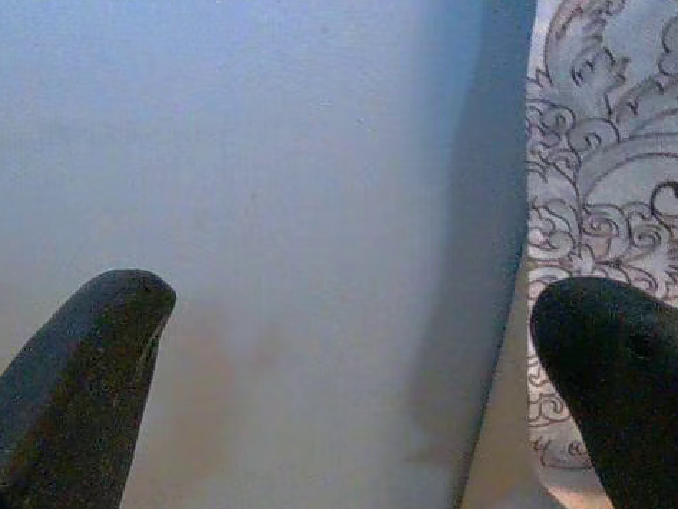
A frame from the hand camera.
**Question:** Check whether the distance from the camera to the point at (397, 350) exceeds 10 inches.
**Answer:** Yes.

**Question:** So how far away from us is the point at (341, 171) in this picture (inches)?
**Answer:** About 17.3 inches.

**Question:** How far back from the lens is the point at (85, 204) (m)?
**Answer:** About 0.430 metres.

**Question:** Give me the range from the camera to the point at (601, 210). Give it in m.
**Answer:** About 0.328 metres.

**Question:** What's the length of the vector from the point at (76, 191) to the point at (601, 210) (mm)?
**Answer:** About 352 millimetres.

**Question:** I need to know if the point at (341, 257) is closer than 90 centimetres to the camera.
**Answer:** Yes.

